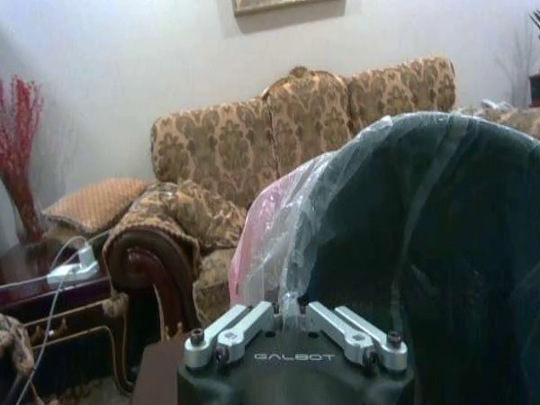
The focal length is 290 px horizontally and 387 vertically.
The spot at (x=62, y=261) appears at a camera distance of 1.42 m.
Measured from the camera, the spot at (x=426, y=32) is 2.20 m away.
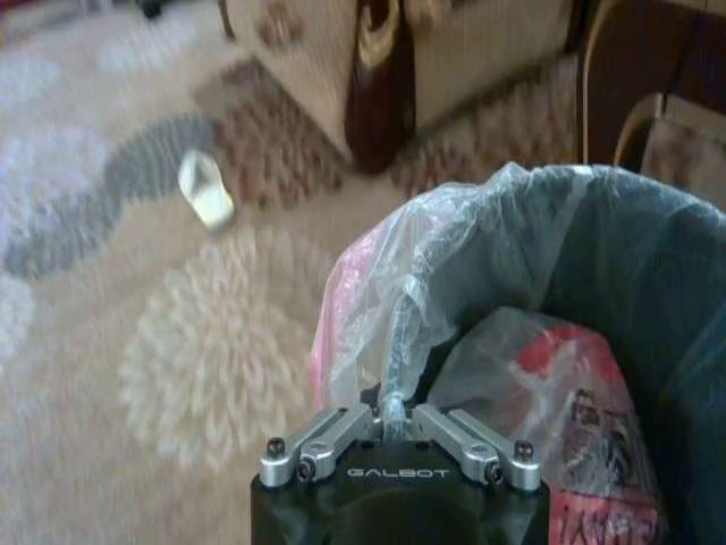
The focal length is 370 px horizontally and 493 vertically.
The spot at (x=119, y=186) appears at a camera distance of 0.97 m.
Measured from the camera, the spot at (x=77, y=476) is 0.57 m away.
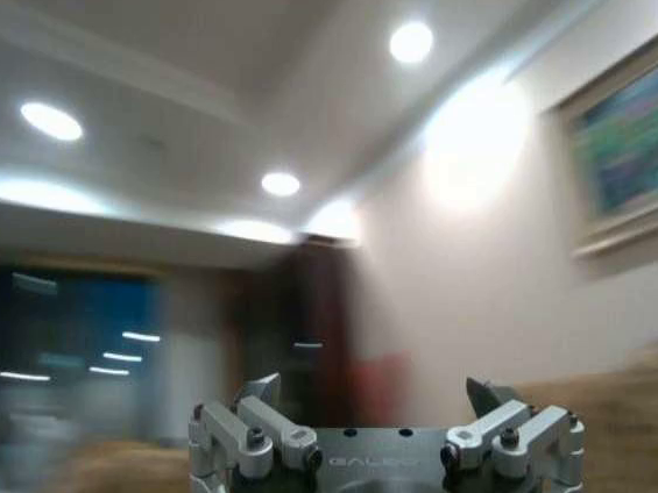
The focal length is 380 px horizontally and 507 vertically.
The spot at (x=641, y=326) appears at a camera distance of 1.45 m.
Measured from the camera, the spot at (x=7, y=176) is 2.31 m away.
